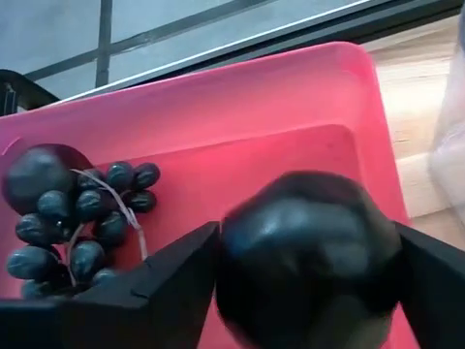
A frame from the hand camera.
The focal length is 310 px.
Q: So in this frame, is the gripper off to the right or the left of the pink tray at pixel column 235, row 124?
A: Right.
Q: Imagine someone sliding the dark round fruit at pixel column 119, row 174 over to the pink tray at pixel column 235, row 124. Right or left, in the image?
A: Right.
